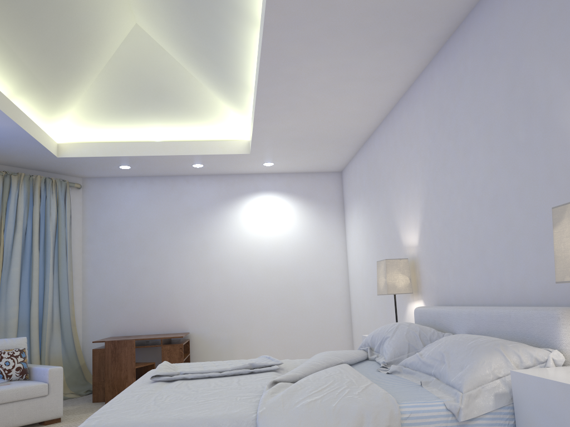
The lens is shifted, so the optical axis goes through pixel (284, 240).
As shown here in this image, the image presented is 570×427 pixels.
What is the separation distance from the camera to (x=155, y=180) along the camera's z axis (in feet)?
19.7

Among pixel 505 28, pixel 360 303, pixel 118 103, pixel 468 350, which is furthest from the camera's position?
pixel 360 303

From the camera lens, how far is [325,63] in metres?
3.37

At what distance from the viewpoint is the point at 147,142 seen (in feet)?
17.6

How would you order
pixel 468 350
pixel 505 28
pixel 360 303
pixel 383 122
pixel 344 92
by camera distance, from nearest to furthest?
pixel 468 350
pixel 505 28
pixel 344 92
pixel 383 122
pixel 360 303

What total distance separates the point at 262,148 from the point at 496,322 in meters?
3.33

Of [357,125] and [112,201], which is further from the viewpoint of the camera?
[112,201]

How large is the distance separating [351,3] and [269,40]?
0.57m

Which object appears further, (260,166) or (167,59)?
(260,166)

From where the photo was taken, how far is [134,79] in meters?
4.76

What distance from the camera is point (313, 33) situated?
2990 mm

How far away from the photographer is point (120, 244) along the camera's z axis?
5.87m

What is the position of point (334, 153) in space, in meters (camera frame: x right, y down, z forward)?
(0.55, -0.96, 5.47)

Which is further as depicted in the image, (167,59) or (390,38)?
(167,59)

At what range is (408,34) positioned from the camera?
3.06 meters

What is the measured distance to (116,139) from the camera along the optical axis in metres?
5.30

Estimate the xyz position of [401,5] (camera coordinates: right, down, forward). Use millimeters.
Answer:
(648, -1308, 2752)

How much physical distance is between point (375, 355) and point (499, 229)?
1064 millimetres

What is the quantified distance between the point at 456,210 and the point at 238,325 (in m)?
3.44

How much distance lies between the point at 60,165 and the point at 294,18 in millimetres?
3606

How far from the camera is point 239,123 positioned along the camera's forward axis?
530 cm

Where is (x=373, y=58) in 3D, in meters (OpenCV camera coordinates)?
(0.60, -1.23, 3.34)

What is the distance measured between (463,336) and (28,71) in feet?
12.8
